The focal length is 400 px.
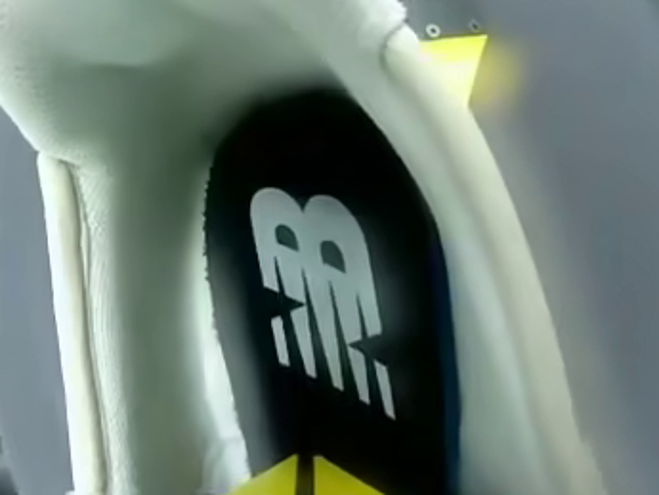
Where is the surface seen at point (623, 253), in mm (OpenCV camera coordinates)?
(87, -2, 97)

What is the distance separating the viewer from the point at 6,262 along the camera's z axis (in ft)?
0.501

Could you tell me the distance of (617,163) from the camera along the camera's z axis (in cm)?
9.8

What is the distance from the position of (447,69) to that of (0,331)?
0.218 metres

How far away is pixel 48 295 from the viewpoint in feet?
0.480

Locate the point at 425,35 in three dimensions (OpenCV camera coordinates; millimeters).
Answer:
(24, -54, 91)

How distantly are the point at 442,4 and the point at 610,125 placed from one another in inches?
2.40

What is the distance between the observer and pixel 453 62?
3.65 inches

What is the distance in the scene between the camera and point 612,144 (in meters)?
0.098

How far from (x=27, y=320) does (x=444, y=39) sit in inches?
7.72

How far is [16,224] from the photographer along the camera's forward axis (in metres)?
0.154

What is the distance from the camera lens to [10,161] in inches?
6.27

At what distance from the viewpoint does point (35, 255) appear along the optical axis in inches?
5.90

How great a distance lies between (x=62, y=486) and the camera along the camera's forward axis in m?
0.137

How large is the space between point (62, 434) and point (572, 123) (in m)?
0.230

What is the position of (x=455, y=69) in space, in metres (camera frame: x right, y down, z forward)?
(0.032, -0.046, 0.093)
